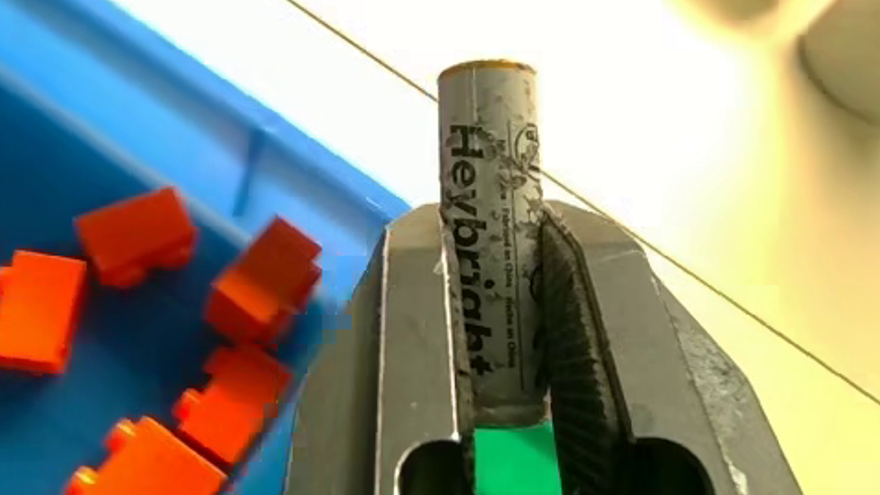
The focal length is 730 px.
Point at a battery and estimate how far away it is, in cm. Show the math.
Pixel: (492, 253)
Edge pixels: (489, 61), (496, 425)
Apparent size = √((496 − 489)² + (425 − 61)²) = 364 px
Physical size ≈ 4.5 cm
Depth = focal length × physical size ÷ apparent size = 730 × 4.5 ÷ 364 = 9.0 cm
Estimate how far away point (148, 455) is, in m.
0.187
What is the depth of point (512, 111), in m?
0.091
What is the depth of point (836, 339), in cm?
32.0
